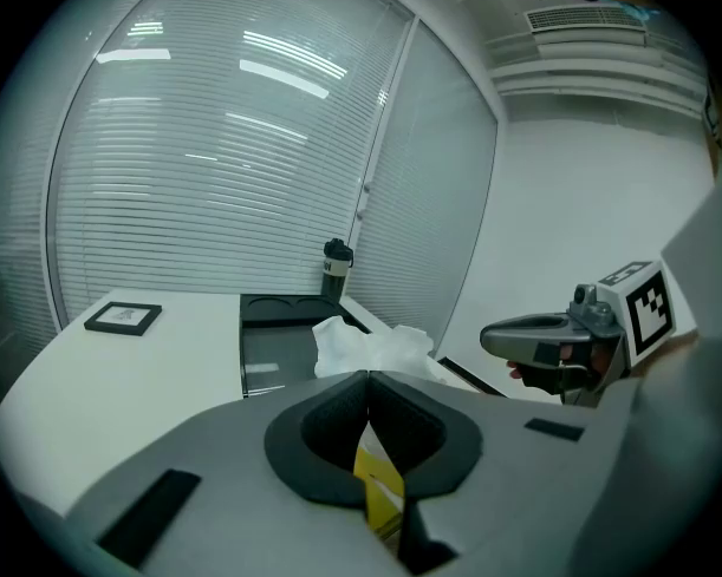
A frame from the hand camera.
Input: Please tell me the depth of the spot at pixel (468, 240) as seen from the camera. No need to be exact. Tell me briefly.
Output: 112 centimetres.
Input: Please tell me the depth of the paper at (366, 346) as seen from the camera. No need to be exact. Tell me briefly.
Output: 13 centimetres.
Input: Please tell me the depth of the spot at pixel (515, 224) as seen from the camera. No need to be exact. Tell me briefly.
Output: 100 centimetres.
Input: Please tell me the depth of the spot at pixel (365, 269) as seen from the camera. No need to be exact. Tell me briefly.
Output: 72 centimetres.
